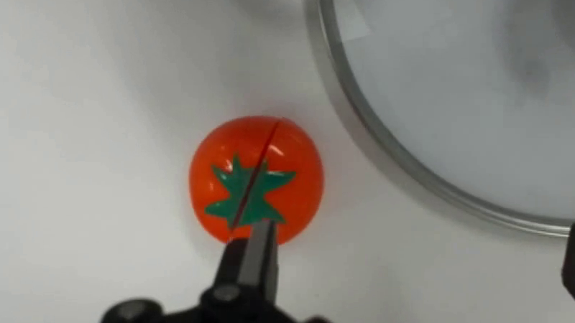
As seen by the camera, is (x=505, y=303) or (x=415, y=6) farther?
(x=505, y=303)

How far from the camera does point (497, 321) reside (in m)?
0.256

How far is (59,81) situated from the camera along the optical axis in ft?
0.845

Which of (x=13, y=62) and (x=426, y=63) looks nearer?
(x=426, y=63)

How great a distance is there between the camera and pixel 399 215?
0.249 metres

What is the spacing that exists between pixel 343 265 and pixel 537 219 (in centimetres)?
9.4

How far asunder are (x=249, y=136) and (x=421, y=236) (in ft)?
0.329

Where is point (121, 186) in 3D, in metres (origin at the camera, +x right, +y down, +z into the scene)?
(-0.082, 0.013, 0.267)

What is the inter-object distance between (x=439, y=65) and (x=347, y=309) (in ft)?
0.423

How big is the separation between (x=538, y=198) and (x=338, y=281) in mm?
103

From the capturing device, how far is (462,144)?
0.235 metres

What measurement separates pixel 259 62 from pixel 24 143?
0.125 m

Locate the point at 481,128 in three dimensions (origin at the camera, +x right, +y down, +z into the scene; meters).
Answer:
(0.086, -0.015, 0.231)

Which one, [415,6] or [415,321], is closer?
[415,6]

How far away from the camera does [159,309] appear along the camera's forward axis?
0.111m

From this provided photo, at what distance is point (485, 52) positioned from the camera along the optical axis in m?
0.222

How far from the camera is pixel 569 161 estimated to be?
0.228m

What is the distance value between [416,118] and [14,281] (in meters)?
0.227

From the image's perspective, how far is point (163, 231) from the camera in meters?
0.269

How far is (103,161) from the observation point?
0.867 feet

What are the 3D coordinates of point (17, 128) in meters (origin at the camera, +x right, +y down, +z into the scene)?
(-0.131, -0.016, 0.267)
